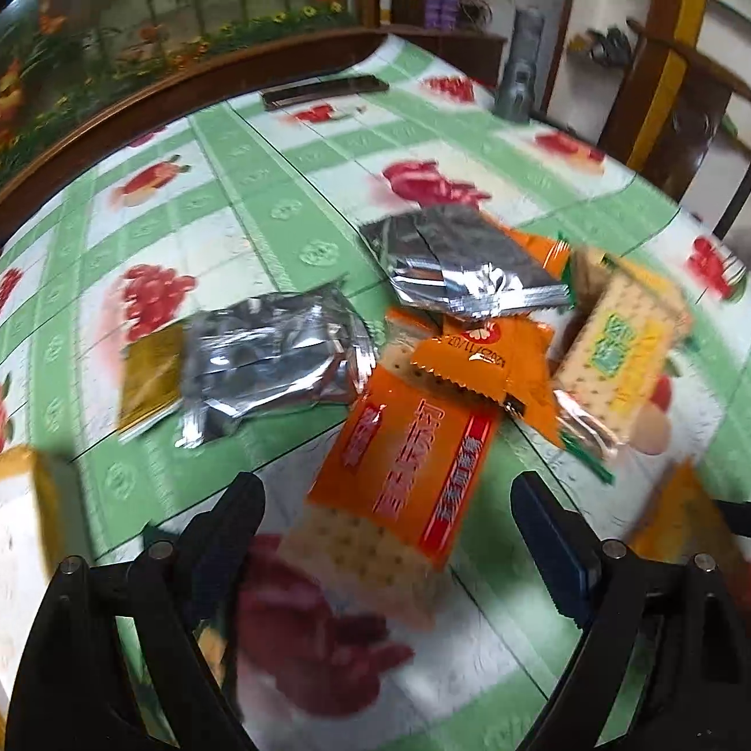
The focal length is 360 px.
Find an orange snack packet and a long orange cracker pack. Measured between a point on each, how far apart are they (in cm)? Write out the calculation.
Orange snack packet: pixel (498, 361), depth ≈ 11.7 cm
Long orange cracker pack: pixel (376, 528), depth ≈ 11.5 cm
Offset in the image plane ≈ 7.1 cm
Depth offset = 11.7 − 11.5 = 0.2 cm
Total distance = √(offset in the image plane² + depth offset²) = √(7.1² + 0.2²) = 7.1 cm
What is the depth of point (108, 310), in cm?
18.1
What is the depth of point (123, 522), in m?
0.126
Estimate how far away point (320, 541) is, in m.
0.115
